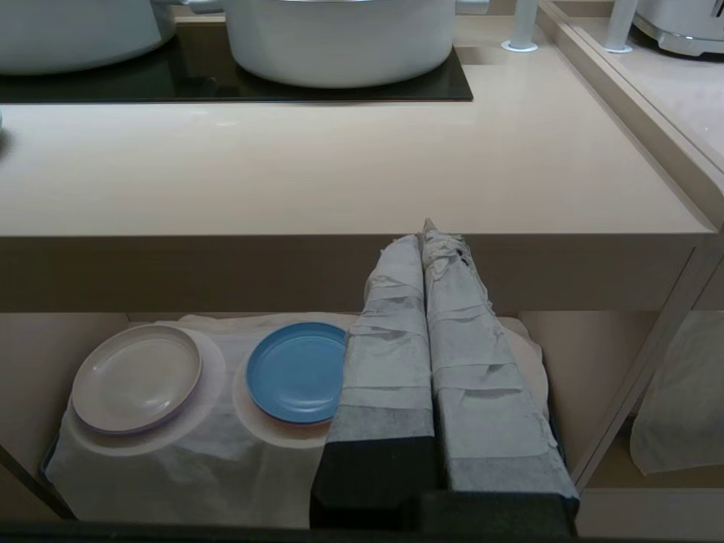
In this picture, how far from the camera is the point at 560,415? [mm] 711
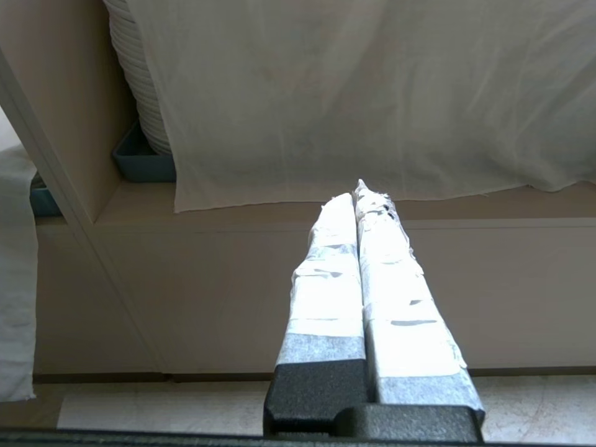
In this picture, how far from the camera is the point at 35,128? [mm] 414
